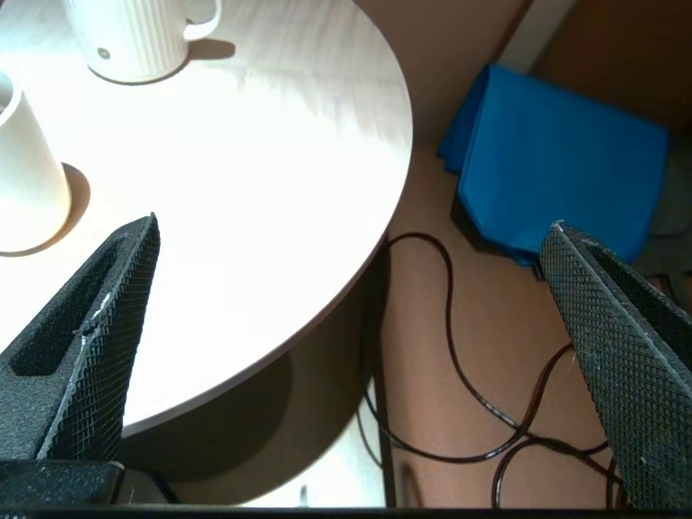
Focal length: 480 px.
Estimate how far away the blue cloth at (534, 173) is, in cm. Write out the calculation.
Physical span ≈ 31.3 cm
Edge pixels: (443, 140), (651, 216)
Span in pixels = √((651 − 443)² + (216 − 140)²) = 221 px
Distance from the camera = focal length × physical span / span in pixels = 480 × 31.3 / 221 = 68.0 cm
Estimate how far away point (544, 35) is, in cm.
68.8
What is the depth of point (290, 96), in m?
0.414
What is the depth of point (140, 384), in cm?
27.0
